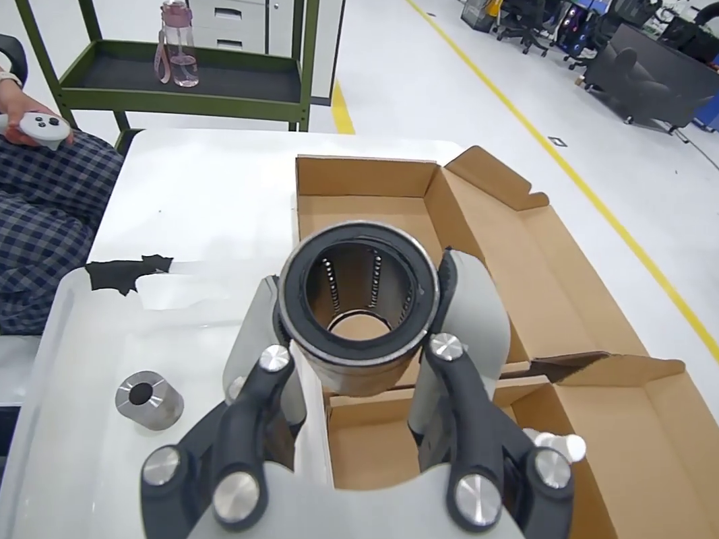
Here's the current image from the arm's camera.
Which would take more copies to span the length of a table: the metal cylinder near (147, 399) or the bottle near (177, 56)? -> the metal cylinder
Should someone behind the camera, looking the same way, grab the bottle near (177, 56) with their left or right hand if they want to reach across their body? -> right
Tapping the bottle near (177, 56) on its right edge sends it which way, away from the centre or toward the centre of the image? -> away from the centre
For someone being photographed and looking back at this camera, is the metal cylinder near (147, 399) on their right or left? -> right
